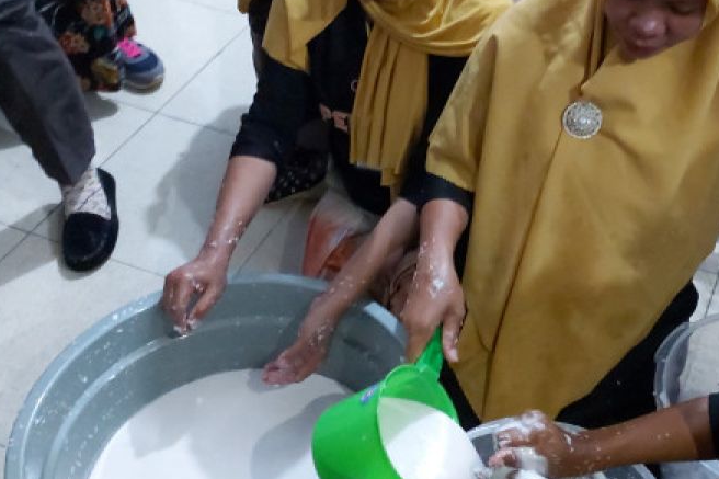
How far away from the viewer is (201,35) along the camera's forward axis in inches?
89.9

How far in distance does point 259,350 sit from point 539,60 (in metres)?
0.66

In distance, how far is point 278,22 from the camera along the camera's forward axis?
137 cm

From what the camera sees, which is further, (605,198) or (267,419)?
(267,419)

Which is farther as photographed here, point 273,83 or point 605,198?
point 273,83

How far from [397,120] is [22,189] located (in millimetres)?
897

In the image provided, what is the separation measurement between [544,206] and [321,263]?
1.63ft

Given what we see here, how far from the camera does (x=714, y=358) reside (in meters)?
1.49

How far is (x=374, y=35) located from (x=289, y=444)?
623 millimetres

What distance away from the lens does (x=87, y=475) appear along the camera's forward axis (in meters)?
1.42

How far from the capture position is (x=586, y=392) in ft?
4.41

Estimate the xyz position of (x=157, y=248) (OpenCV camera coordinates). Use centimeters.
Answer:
(-38, 1, 182)

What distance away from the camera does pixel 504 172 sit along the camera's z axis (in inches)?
48.2

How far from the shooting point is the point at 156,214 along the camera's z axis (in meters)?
1.88

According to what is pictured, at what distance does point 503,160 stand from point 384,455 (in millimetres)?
410

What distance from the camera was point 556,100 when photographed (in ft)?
3.81

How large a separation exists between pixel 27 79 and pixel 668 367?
1.13 metres

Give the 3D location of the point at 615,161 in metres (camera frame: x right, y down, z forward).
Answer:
(0.33, -0.10, 1.16)

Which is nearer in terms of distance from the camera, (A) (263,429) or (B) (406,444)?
(B) (406,444)

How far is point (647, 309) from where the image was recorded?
4.21 feet

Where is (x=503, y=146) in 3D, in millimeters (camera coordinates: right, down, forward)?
(188, -121, 1205)
